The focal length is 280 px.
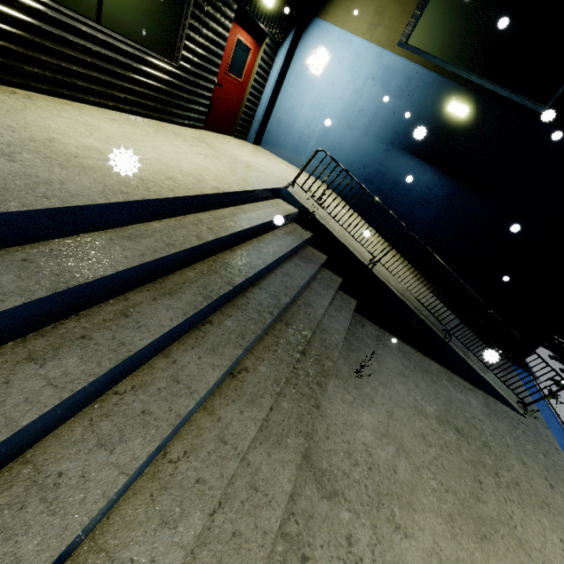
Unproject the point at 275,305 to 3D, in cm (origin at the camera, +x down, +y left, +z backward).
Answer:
(30, 8, -360)

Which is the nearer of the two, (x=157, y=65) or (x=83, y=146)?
(x=83, y=146)

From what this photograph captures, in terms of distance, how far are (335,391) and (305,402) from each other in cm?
84

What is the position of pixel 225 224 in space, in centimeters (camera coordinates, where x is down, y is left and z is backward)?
(-74, 73, -365)

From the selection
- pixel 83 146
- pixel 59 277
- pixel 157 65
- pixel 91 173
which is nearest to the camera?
pixel 59 277

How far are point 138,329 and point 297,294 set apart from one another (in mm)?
2831

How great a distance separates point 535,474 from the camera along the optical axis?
169 inches

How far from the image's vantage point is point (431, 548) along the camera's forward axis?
273 centimetres

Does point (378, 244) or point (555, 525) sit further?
point (378, 244)

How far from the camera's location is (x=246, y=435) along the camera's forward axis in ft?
7.64

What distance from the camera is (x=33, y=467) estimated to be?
4.76ft

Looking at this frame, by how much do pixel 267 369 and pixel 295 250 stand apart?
2.60 m

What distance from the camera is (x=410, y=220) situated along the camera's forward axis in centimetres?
832

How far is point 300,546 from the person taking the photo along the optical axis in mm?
2287

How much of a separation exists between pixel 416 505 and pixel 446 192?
7.44 meters

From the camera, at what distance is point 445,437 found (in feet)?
13.4

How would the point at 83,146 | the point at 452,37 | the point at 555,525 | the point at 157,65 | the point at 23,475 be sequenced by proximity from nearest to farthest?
the point at 23,475, the point at 83,146, the point at 555,525, the point at 157,65, the point at 452,37

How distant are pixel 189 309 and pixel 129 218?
1.02m

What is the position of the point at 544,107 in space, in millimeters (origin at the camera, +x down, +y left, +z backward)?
(-4069, -6118, -6611)

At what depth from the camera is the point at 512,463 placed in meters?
4.27

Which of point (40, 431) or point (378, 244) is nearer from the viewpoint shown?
point (40, 431)

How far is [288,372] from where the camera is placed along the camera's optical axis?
310cm

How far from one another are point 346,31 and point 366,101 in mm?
1764
